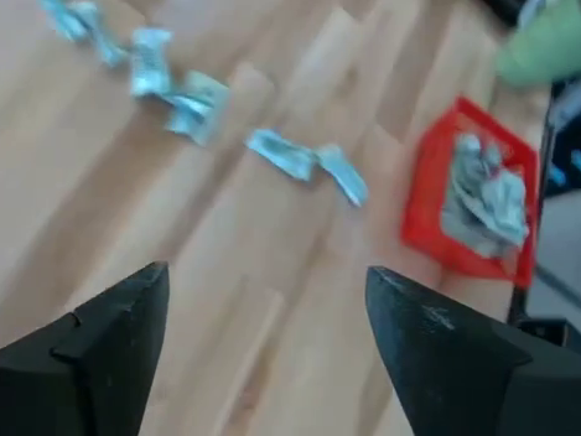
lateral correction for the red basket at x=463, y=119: 21.1 cm to the right
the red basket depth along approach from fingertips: 30.3 cm
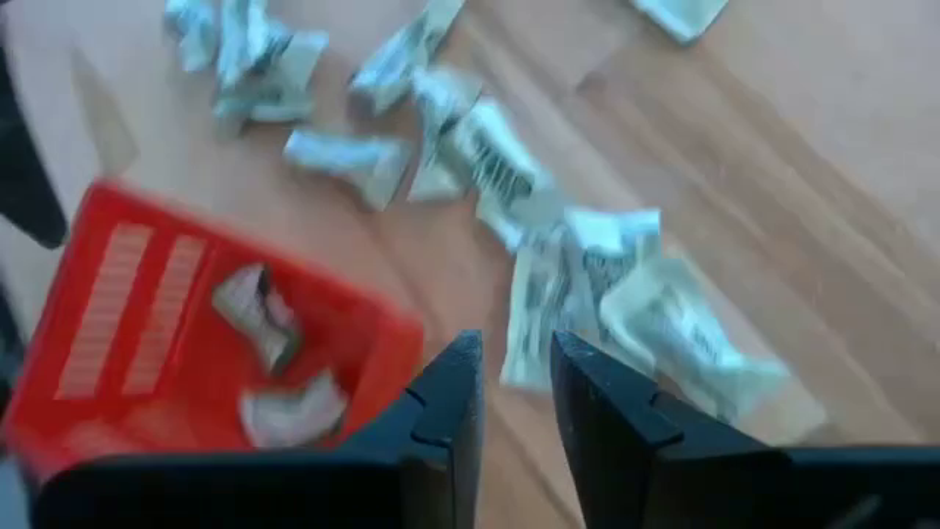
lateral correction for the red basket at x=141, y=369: 17.7 cm to the left
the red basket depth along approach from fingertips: 10.4 cm
